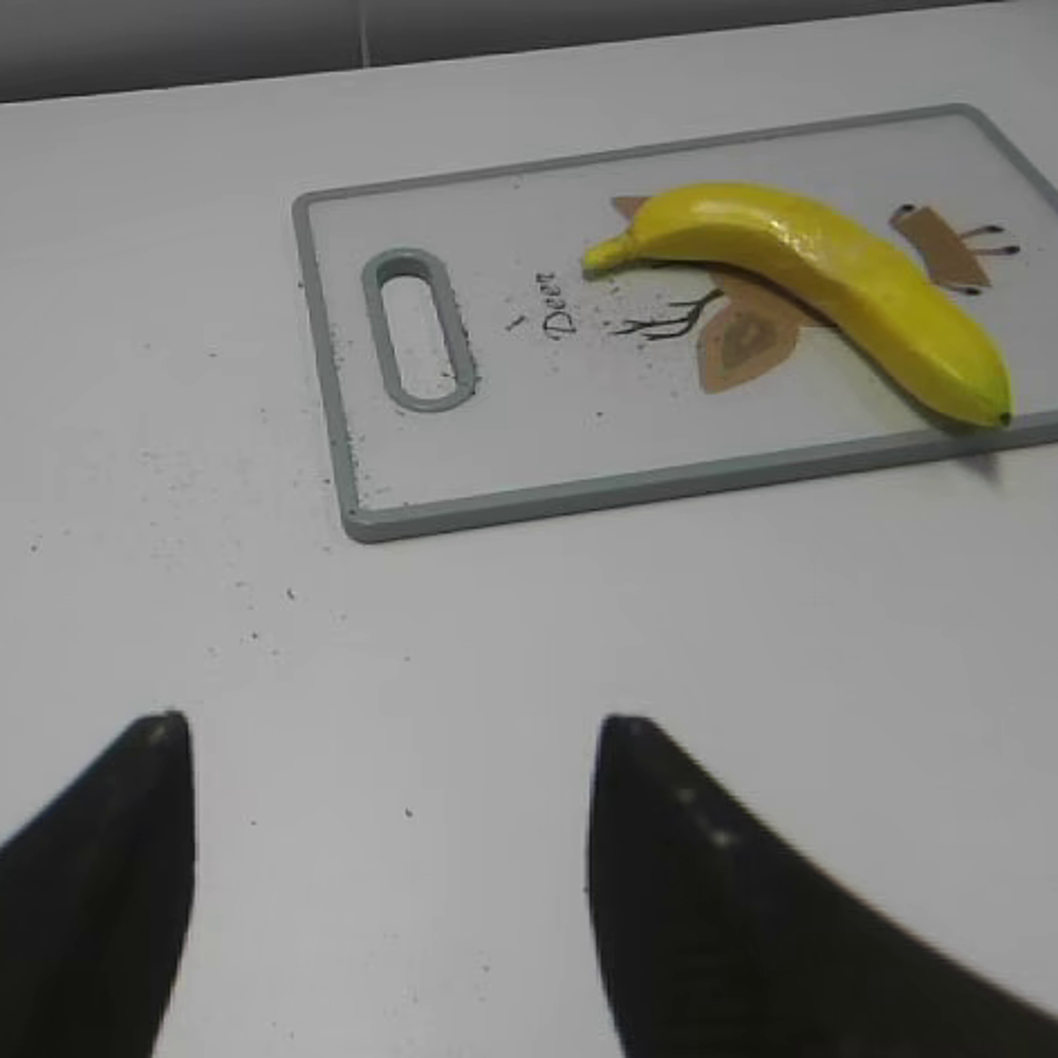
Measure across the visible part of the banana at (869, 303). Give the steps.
Real size ~ 16.1 cm
Endpoints: (637, 213), (1000, 355)
Size in pixels = sqrt((1000 - 637)**2 + (355 - 213)**2) = 390 px
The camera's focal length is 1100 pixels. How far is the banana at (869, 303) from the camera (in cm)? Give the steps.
Depth = focal length * real size / size in pixels = 1100 * 16.1 / 390 = 45.4 cm
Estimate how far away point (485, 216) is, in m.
0.54
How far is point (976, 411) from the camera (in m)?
0.42
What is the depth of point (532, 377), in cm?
47.0
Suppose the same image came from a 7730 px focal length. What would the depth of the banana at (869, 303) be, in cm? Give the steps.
Depth = focal length * real size / size in pixels = 7730 * 16.1 / 390 = 319.1 cm
